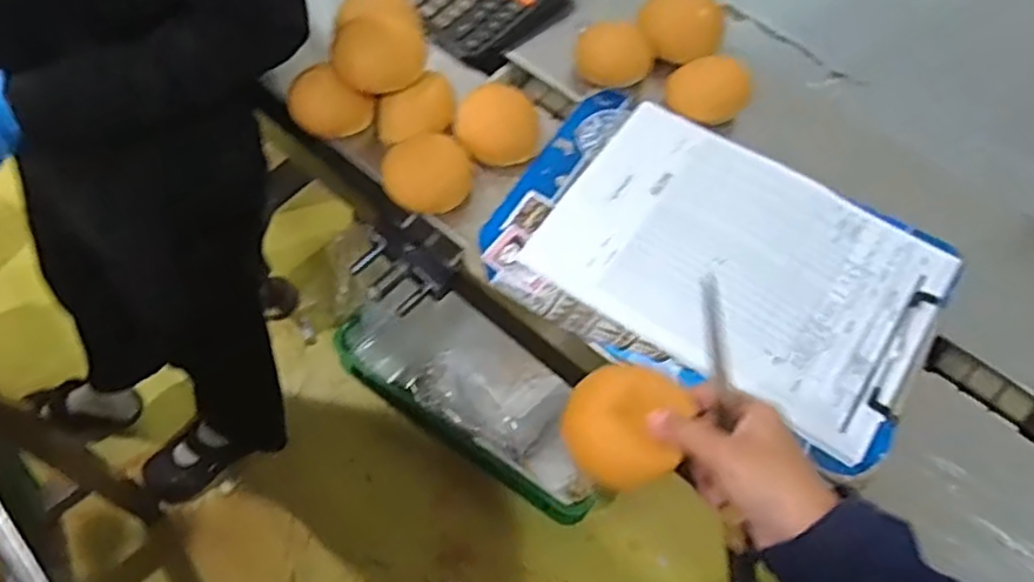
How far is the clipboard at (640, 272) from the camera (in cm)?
59.7
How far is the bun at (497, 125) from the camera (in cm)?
64.1
